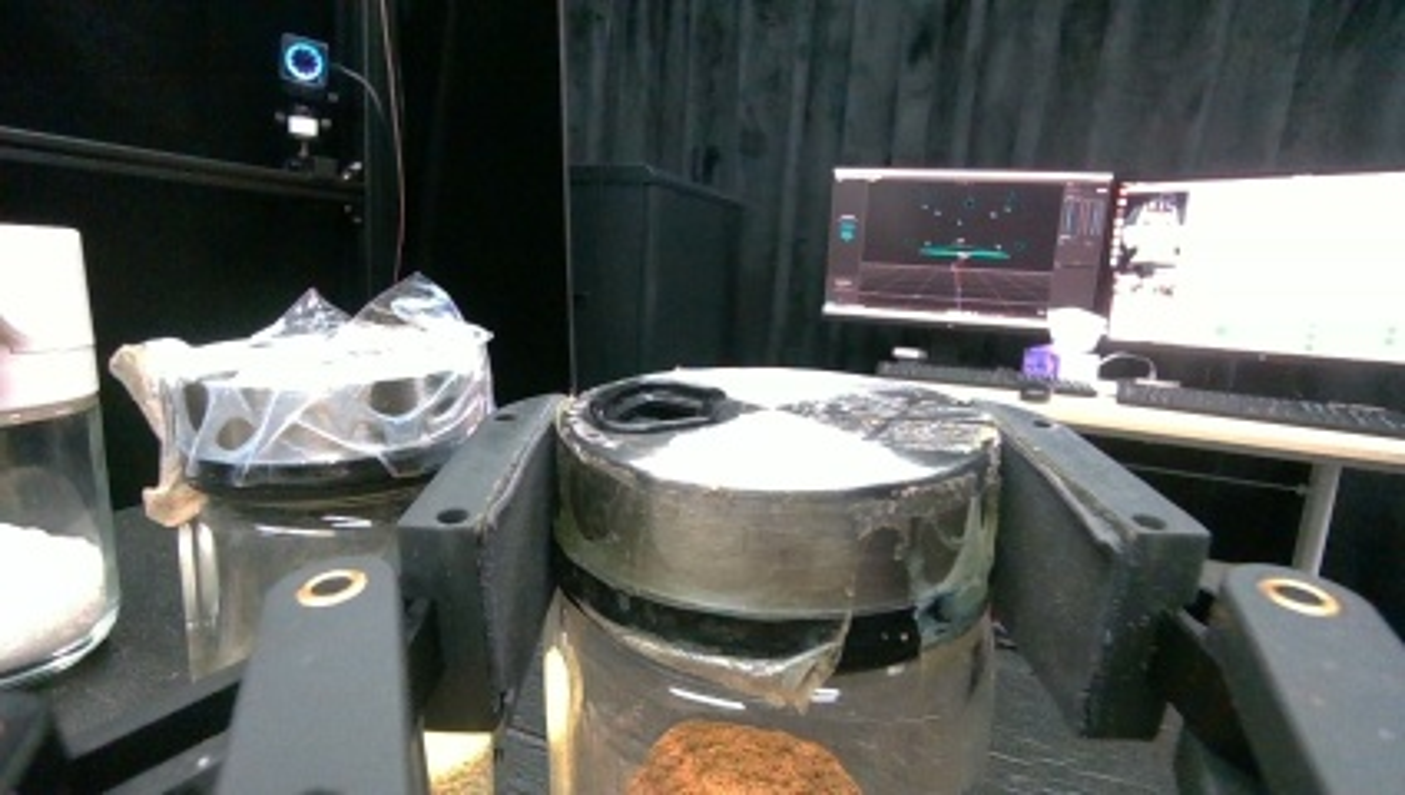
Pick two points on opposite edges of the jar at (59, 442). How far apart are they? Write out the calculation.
True size ≈ 12.6 cm
Edges: (59, 230), (59, 670)
Size in pixels = 670 − 230 = 440 px
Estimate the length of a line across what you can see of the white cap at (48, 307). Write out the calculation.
True size ≈ 4.6 cm
Edges: (48, 230), (48, 402)
Size in pixels = 402 − 230 = 172 px
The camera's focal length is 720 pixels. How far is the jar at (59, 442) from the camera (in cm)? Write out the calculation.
Depth = focal length × true size / size in pixels = 720 × 12.6 / 440 = 20.6 cm
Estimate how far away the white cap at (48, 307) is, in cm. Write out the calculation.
Depth = focal length × true size / size in pixels = 720 × 4.6 / 172 = 19.3 cm
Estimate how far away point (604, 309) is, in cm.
155.1
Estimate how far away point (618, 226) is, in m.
1.511
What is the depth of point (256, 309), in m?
1.245
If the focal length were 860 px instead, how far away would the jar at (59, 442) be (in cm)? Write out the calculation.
Depth = focal length × true size / size in pixels = 860 × 12.6 / 440 = 24.6 cm
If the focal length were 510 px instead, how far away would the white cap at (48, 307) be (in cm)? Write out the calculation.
Depth = focal length × true size / size in pixels = 510 × 4.6 / 172 = 13.6 cm
